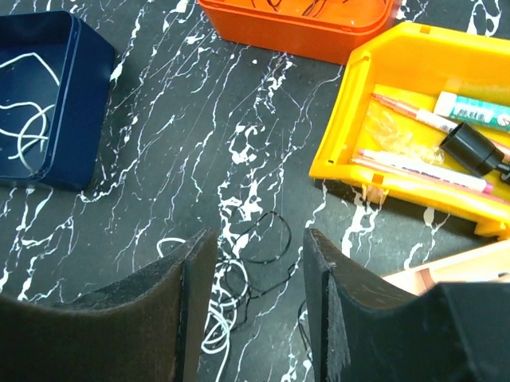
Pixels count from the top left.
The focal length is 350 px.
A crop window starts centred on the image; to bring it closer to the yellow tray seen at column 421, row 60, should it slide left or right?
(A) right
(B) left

A

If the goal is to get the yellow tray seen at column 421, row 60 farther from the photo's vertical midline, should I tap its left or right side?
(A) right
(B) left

B

